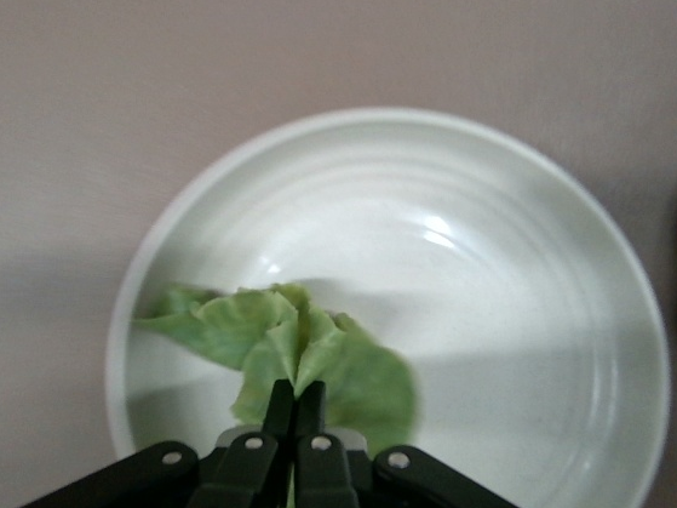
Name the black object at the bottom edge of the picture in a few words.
a robot gripper
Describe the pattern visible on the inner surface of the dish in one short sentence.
The dish has faint concentric rings running around its inner surface.
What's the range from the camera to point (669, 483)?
19.8 centimetres
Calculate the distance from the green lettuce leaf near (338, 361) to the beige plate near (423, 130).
8.8 centimetres
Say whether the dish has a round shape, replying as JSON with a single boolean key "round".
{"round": true}
